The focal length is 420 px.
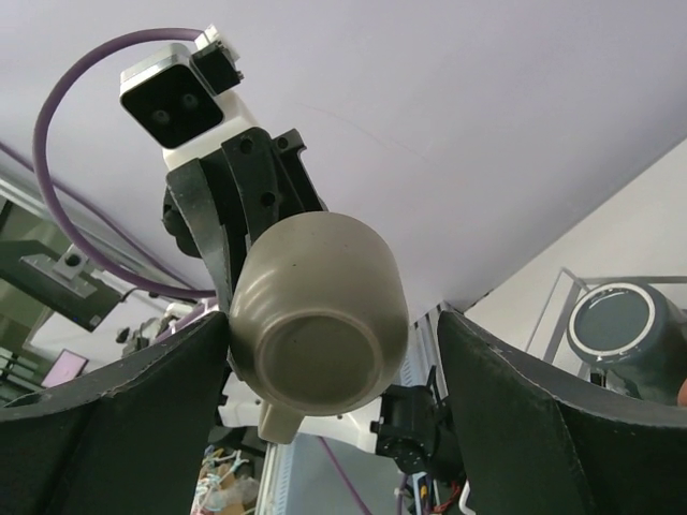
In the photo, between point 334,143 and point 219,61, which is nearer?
point 219,61

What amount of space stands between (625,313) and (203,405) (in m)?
0.36

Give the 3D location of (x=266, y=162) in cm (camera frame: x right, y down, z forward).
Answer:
(-3.9, -5.0, 21.3)

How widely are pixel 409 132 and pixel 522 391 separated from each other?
1.975 ft

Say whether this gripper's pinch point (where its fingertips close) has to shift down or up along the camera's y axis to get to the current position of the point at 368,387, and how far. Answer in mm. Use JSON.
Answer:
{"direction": "down", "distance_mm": 19}

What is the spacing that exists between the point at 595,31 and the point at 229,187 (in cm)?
58.3

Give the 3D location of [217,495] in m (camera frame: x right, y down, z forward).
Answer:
(-0.645, 1.197, 2.130)

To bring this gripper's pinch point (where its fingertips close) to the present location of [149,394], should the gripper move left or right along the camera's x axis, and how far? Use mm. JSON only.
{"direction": "left", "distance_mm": 36}

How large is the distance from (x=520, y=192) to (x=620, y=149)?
0.16 meters

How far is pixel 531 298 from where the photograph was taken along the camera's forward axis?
2.037 feet

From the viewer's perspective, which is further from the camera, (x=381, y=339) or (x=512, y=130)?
(x=512, y=130)

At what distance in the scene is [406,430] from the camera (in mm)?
481

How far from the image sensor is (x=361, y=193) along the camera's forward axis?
27.37 inches

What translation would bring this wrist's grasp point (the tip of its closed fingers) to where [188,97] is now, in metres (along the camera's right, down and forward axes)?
(-0.081, -0.110, 0.079)

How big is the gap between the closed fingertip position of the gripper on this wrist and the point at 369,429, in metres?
0.38

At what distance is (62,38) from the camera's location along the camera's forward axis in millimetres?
577

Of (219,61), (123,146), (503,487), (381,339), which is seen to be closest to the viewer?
(503,487)

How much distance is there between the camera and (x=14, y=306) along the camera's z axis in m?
3.66

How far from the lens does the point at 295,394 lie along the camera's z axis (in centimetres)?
13.2

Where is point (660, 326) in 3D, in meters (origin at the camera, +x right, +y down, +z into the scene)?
(0.246, 0.051, 0.322)

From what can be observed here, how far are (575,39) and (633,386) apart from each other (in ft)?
1.52

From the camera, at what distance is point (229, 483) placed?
7.153 feet

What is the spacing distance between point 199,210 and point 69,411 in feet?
0.52

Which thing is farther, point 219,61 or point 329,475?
point 329,475

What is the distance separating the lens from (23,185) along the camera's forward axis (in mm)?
697

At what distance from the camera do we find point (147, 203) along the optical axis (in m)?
0.72

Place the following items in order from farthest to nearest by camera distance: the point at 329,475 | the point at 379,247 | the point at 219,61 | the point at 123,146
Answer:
the point at 329,475
the point at 123,146
the point at 219,61
the point at 379,247
